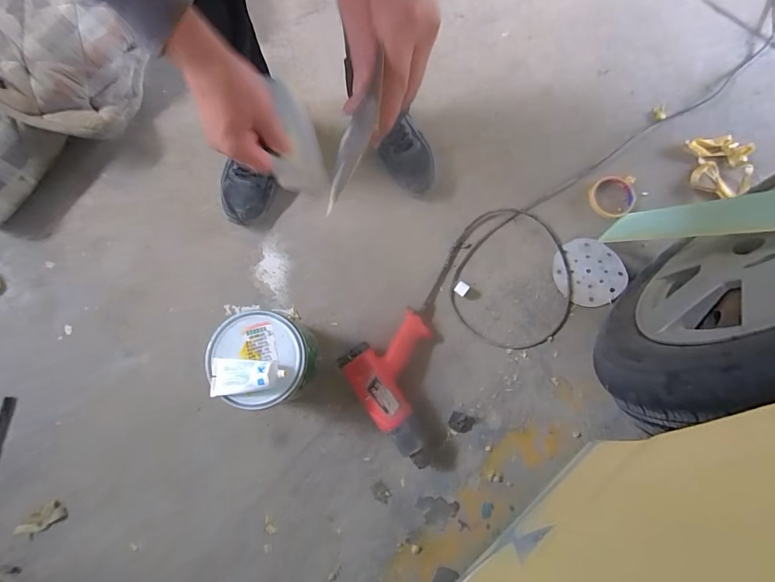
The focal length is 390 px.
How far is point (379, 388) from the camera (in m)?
0.691
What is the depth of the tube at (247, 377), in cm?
59.5
